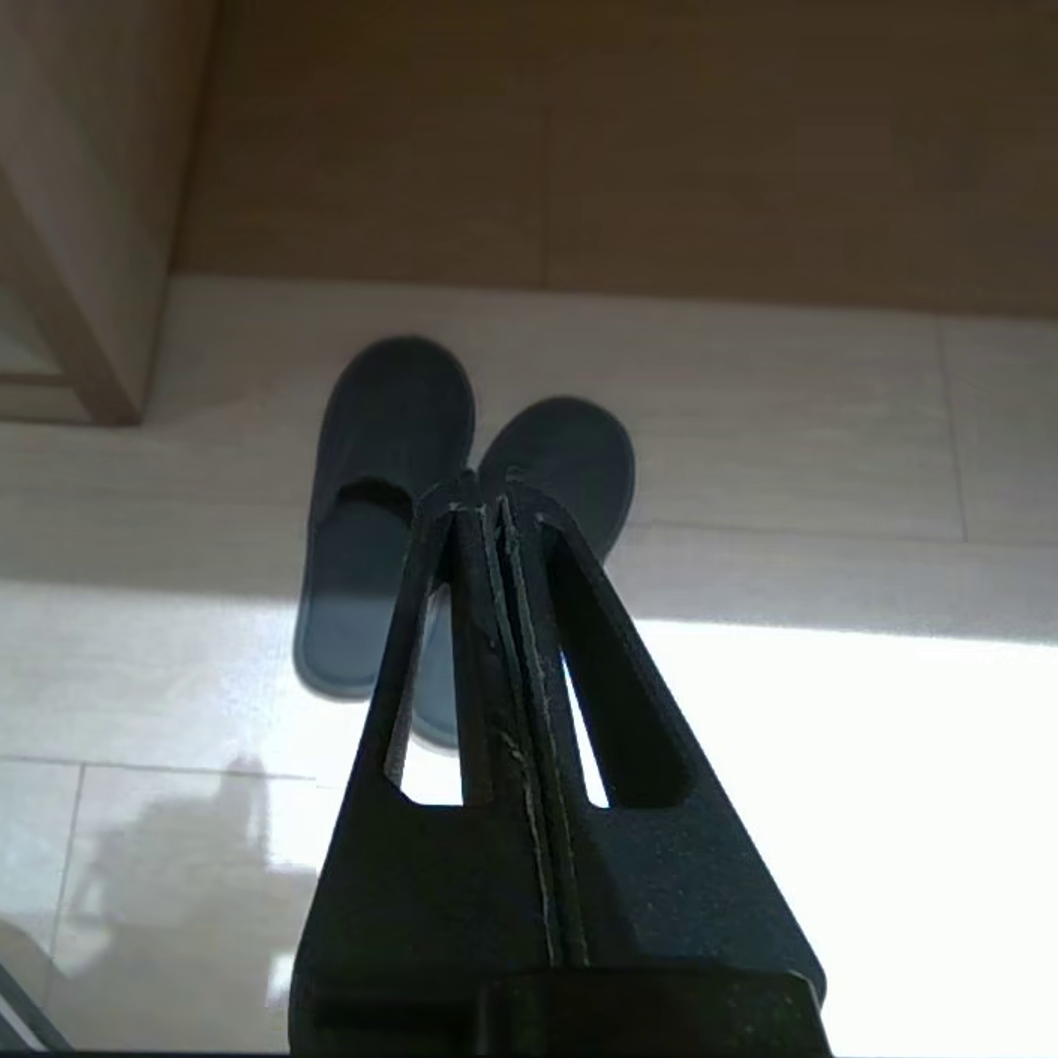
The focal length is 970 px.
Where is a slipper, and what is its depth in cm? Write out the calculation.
Location: (394, 436)
Edges: (331, 696), (420, 339)
Size in the image = √((420 - 331)² + (696 - 339)²) = 368 px
Real size ≈ 26.7 cm
Depth = focal length × real size / size in the image = 970 × 26.7 / 368 = 70.4 cm
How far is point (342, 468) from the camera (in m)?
0.675
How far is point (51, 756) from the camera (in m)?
0.652
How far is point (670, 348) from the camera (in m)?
0.747
